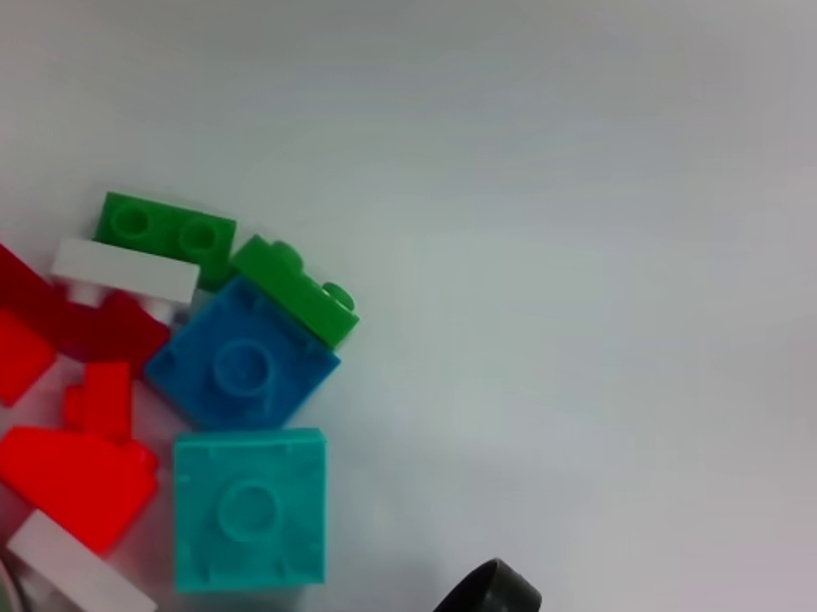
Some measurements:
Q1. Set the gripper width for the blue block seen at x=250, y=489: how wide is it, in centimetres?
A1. Probably around 3.1 cm.

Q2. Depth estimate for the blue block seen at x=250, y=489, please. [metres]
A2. 0.202 m or so.

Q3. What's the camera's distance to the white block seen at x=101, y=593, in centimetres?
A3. The camera is 19.5 cm from the white block seen at x=101, y=593.

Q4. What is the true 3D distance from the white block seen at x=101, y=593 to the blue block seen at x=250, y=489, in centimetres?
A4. approx 3.6 cm

